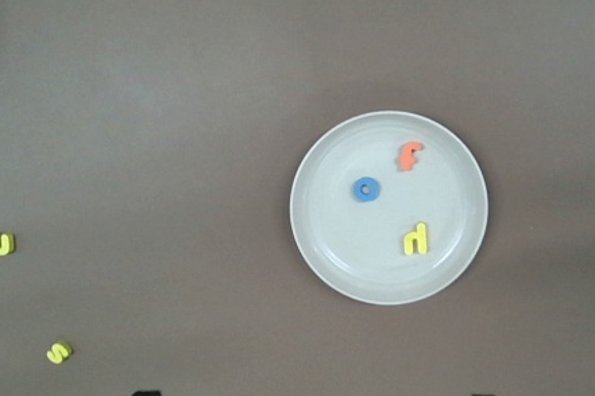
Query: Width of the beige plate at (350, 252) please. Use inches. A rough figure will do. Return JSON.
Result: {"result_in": 8}
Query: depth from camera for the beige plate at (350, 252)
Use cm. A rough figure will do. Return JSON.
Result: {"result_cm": 56}
